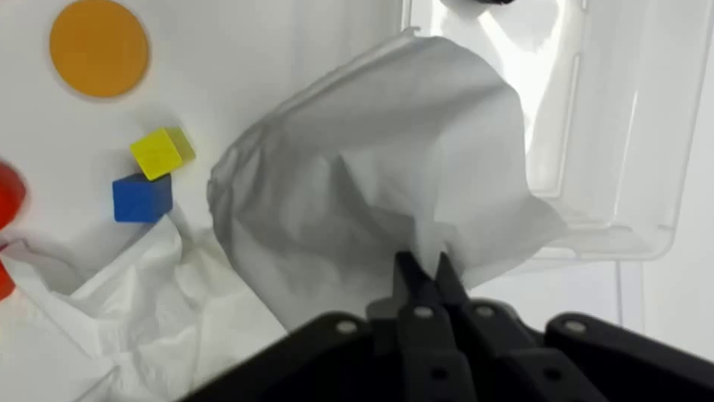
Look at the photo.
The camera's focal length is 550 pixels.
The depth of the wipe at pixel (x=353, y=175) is 162 millimeters.
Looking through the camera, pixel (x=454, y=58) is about 172 millimeters away.
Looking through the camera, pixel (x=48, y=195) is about 433 millimeters away.
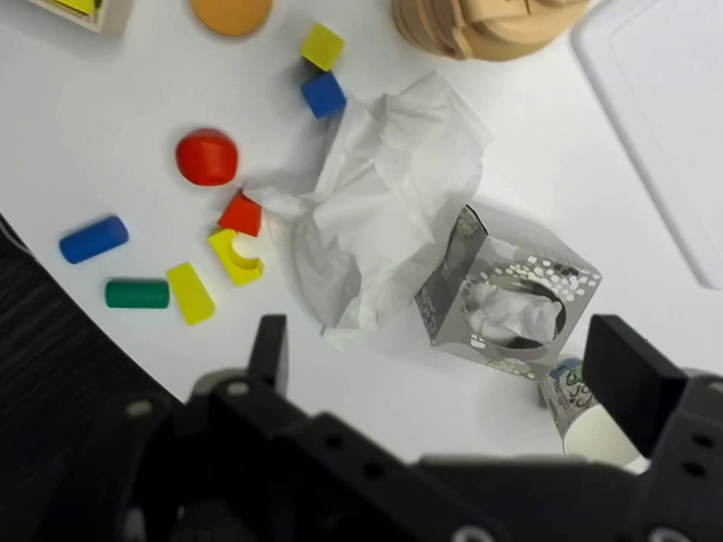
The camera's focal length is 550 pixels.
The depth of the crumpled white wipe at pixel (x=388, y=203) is 522 millimeters.
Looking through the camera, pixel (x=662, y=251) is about 620 millimeters away.
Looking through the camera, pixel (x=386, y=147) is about 489 millimeters away.
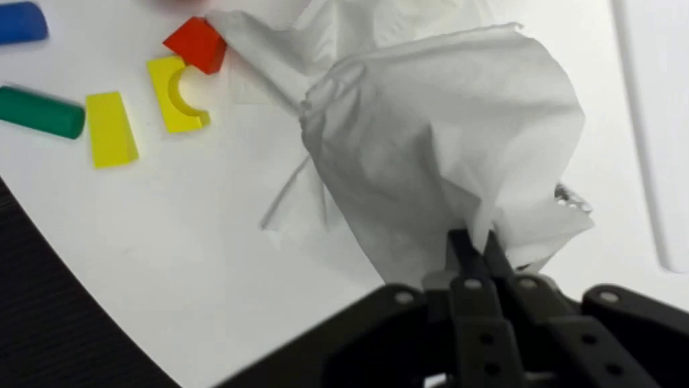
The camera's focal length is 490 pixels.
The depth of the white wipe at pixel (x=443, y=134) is 155 millimeters.
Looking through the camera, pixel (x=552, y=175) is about 162 millimeters away.
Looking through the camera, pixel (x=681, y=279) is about 511 millimeters away.
